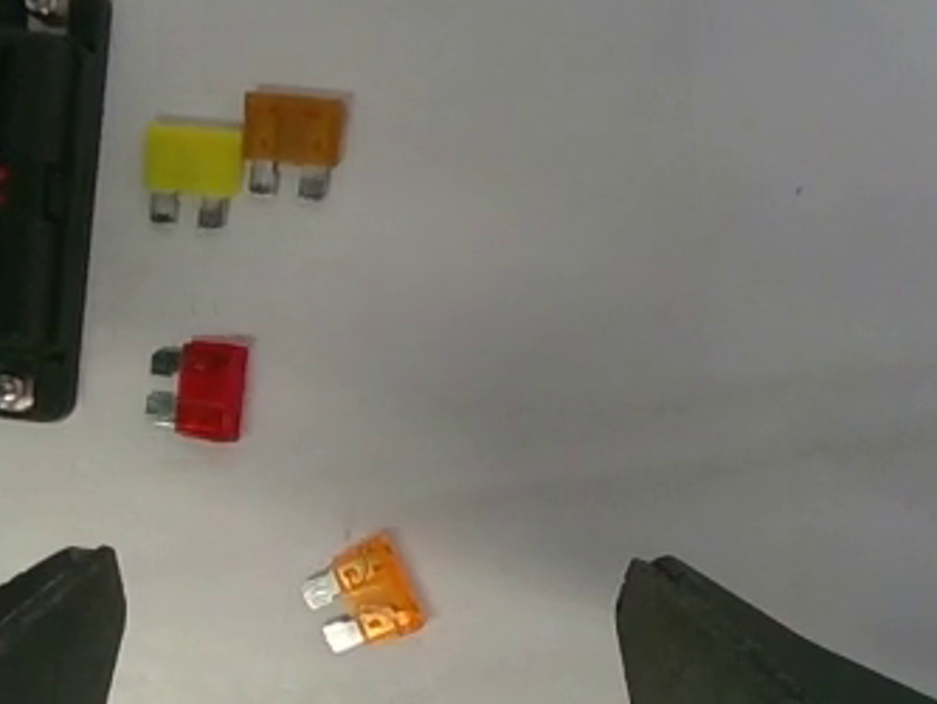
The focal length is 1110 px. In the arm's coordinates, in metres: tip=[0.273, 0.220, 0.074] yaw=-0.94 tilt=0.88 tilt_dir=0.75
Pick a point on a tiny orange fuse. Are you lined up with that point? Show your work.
Tiny orange fuse: pixel (291, 128)
Going straight down, the gripper lands at: (410, 537)
Gap right in the image ≈ -0.022 m
Gap up in the image ≈ 0.077 m
Image right, in the arm's axes = (cos(yaw), sin(yaw)) = (cos(-0.94), sin(-0.94)) = (0.590, -0.808)
Image up, in the arm's axes = (-sin(yaw), cos(yaw)) = (0.808, 0.590)
Move = gap right × image right + gap up × image up = -0.022 × (0.590, -0.808) + 0.077 × (0.808, 0.590) = (0.049, 0.063) m
New position = tip + move = (0.273, 0.220) + (0.049, 0.063) = (0.322, 0.283) m
Distance to move = √(0.049² + 0.063²) = 0.080 m
Lined up (within 0.02 m)? 0.080 ≥ 0.02, so no
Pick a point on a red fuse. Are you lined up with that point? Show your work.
Red fuse: pixel (204, 409)
Going straight down, the gripper lands at: (410, 537)
Gap right in the image ≈ -0.040 m
Gap up in the image ≈ 0.024 m
Image right, in the arm's axes = (cos(yaw), sin(yaw)) = (cos(-0.94), sin(-0.94)) = (0.590, -0.808)
Image up, in the arm's axes = (-sin(yaw), cos(yaw)) = (0.808, 0.590)
Move = gap right × image right + gap up × image up = -0.040 × (0.590, -0.808) + 0.024 × (0.808, 0.590) = (-0.004, 0.046) m
New position = tip + move = (0.273, 0.220) + (-0.004, 0.046) = (0.269, 0.266) m
Distance to move = √((-0.004)² + 0.046²) = 0.046 m
Lined up (within 0.02 m)? 0.046 ≥ 0.02, so no
